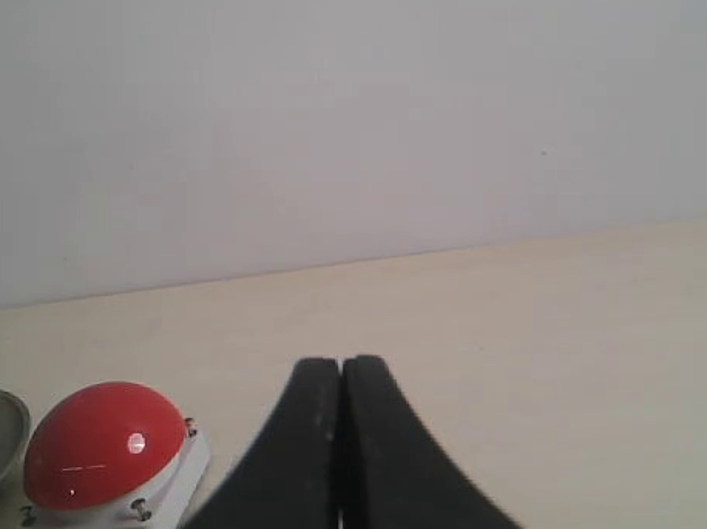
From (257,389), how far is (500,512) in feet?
1.603

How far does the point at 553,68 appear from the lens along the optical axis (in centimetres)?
61.9

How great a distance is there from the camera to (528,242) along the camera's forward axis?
27.32 inches

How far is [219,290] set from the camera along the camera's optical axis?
0.709 metres

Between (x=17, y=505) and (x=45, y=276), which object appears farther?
(x=45, y=276)

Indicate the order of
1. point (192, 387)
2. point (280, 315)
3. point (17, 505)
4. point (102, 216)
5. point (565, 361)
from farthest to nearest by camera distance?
point (102, 216) > point (280, 315) > point (192, 387) > point (565, 361) > point (17, 505)

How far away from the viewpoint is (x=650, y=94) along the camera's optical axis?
2.052 feet

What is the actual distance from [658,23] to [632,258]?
7.44 inches

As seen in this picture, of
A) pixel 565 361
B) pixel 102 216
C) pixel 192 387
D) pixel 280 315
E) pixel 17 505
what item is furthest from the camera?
pixel 102 216

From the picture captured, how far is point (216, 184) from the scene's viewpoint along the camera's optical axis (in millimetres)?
684

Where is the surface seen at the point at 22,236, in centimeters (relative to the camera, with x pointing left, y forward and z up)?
(31.6, 72.2, 2.7)

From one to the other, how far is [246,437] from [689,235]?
1.343 feet

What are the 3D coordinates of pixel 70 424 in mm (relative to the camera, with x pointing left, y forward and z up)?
(155, 424, -87)

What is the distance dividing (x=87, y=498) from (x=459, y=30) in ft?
1.424

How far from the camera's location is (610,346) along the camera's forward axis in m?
0.532

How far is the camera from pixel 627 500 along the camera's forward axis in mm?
407

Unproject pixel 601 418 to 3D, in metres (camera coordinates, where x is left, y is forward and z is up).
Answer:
(-0.146, 0.467, -0.091)

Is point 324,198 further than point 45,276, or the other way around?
point 45,276

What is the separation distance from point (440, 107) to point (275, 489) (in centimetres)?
58.6

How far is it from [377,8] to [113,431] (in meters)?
0.380

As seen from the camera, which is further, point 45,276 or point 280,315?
point 45,276

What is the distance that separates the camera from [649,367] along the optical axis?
1.653 feet

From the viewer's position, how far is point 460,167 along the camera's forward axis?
0.665m
